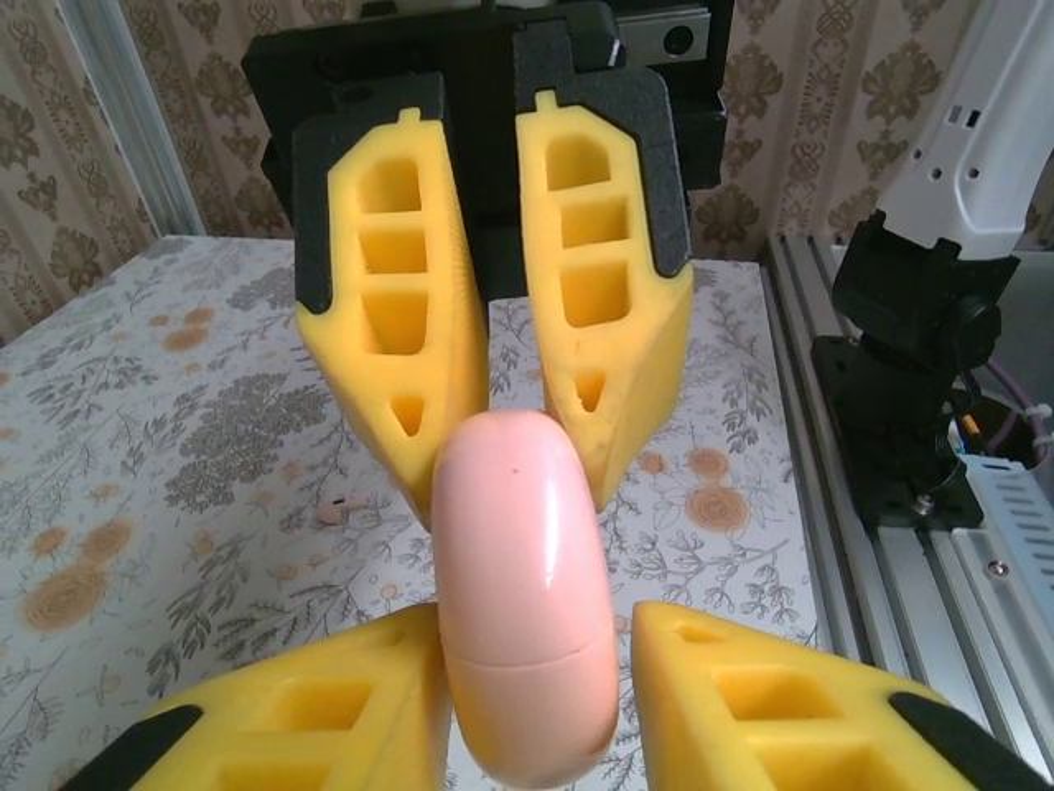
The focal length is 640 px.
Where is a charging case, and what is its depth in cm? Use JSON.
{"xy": [524, 594], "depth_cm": 6.9}
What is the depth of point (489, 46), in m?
0.12
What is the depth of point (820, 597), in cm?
36.0
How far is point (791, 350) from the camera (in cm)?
55.1
